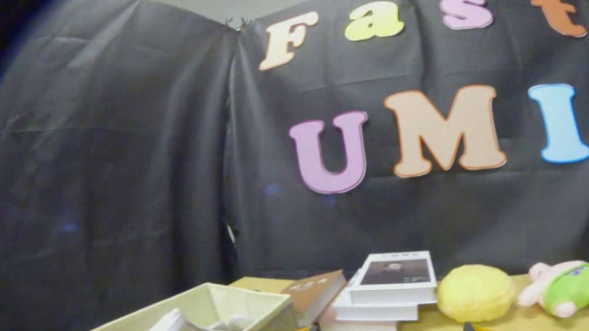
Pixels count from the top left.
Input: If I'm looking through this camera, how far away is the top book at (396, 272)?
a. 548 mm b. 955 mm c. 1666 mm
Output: a
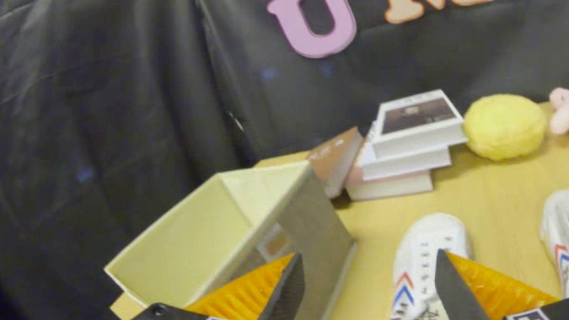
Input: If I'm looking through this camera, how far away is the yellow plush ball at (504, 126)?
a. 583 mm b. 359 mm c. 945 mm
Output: b
